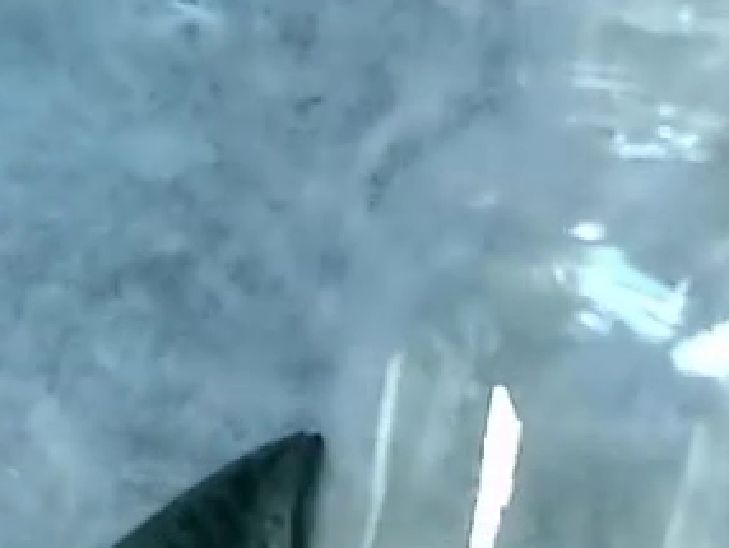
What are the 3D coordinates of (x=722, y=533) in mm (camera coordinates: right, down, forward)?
(38, 28, 120)

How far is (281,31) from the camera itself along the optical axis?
11.9cm

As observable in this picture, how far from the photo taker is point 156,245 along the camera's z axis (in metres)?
0.124

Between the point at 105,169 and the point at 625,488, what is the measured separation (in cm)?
6.4

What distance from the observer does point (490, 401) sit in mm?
118

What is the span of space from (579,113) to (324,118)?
0.090 feet

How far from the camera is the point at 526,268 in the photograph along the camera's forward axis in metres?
0.117

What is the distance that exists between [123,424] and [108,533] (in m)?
0.013

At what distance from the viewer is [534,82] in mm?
122

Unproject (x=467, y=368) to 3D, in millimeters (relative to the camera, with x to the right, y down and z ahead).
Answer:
(11, 10, 118)

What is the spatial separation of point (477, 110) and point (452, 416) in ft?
0.107

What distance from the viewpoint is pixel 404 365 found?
0.392 feet

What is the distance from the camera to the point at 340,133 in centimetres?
12.2

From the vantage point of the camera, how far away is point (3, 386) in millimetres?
126

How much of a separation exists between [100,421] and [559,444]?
50 millimetres

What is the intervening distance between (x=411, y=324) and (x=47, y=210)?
1.57 inches

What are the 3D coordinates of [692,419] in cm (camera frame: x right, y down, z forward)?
(3.4, 1.5, 11.9)

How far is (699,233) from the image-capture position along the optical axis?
0.391 feet
